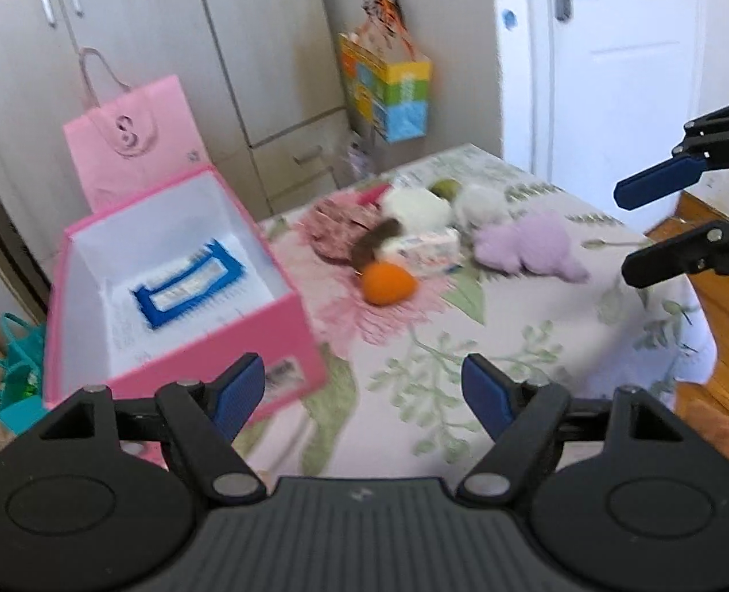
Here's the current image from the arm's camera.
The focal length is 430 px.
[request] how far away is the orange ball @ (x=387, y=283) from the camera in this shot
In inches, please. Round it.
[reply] 16
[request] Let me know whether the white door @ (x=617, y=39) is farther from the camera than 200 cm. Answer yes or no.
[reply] no
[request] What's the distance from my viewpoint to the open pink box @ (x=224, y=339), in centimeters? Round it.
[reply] 27
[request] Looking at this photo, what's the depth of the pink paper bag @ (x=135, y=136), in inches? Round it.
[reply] 33
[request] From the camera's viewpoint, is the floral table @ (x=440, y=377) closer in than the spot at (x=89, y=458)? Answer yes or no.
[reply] no
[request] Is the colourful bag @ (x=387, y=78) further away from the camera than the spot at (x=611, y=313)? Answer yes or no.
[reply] yes
